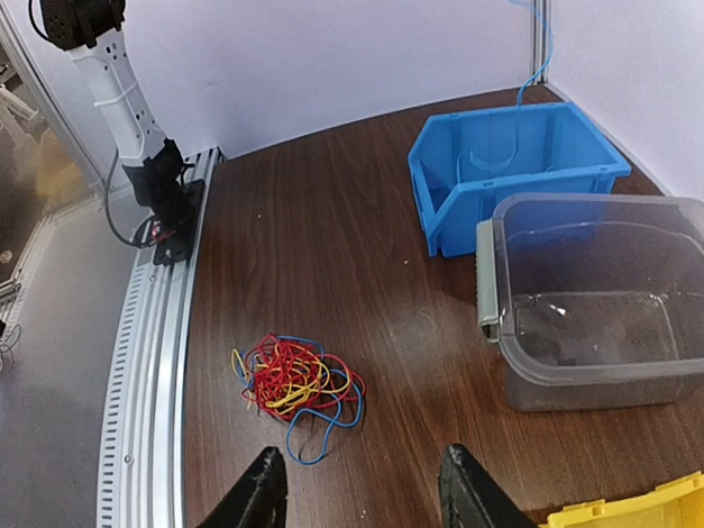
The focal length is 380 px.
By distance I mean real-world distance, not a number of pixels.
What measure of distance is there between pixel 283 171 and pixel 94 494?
0.565 metres

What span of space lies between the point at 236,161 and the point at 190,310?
33.8 cm

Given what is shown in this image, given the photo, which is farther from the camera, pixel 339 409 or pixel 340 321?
pixel 340 321

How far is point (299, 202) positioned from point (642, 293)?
0.483 meters

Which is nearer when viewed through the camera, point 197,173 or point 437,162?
point 437,162

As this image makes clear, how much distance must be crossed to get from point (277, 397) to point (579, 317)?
1.053 ft

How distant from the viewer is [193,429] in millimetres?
366

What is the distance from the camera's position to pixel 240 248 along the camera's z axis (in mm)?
530

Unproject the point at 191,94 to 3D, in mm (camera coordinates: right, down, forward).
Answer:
(-313, -327, 646)

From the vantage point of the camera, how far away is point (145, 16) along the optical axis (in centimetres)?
50.9

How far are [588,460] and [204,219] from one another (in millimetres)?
617

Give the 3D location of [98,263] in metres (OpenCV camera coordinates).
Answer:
(-0.467, 0.000, 0.595)

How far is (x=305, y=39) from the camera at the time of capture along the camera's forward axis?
610 millimetres

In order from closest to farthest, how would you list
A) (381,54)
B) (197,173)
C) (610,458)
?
(610,458) → (381,54) → (197,173)

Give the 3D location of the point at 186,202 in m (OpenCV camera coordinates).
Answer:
(-0.273, -0.100, 0.585)

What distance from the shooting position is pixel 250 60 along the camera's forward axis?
0.620m

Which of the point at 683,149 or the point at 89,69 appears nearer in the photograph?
the point at 89,69

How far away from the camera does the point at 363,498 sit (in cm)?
29.5

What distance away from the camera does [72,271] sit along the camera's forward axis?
60.3cm

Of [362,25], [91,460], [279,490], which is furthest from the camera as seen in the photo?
[362,25]

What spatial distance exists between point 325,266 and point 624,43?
593mm

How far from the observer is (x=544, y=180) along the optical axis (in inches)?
13.40

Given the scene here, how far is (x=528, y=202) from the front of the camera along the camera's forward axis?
300 mm
